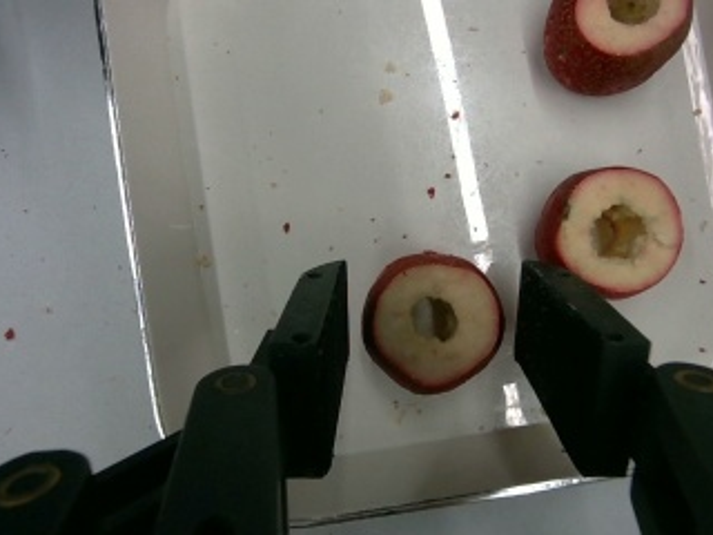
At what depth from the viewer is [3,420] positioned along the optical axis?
0.13 metres

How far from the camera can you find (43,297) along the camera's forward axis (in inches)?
5.15

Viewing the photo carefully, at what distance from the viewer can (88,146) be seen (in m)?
0.13

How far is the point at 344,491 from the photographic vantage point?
0.11 m

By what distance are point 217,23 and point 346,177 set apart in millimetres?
52

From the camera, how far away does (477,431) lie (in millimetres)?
117

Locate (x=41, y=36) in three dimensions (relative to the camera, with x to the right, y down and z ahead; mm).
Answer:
(-83, -61, 133)

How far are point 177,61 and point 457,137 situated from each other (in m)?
0.07

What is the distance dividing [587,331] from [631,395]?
0.01 metres

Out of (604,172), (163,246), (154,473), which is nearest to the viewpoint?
(154,473)

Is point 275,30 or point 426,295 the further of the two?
point 275,30

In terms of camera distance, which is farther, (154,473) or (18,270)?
(18,270)

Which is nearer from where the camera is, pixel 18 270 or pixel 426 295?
pixel 426 295

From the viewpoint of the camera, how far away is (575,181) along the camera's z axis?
0.329 feet

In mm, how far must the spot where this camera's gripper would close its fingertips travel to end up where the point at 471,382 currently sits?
25

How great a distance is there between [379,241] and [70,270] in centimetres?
8.1

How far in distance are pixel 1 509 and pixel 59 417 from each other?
90 millimetres

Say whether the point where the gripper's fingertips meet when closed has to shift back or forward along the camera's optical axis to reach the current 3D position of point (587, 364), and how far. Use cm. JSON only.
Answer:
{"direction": "back", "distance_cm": 4.2}

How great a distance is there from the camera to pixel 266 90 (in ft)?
0.41

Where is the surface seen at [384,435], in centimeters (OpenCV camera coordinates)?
(0.7, 4.2, 11.9)

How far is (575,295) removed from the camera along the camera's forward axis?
7.7cm

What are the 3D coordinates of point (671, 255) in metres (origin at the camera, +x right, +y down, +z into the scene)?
(0.066, -0.003, 0.097)

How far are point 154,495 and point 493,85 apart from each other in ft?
0.36

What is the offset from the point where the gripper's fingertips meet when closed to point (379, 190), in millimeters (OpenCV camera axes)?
(-11, -26, 9)

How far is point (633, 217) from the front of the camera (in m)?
0.10

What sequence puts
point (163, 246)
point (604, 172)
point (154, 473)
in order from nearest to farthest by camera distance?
point (154, 473), point (604, 172), point (163, 246)

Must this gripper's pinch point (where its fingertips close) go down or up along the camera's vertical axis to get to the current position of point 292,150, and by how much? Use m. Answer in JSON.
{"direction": "up", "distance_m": 0.036}
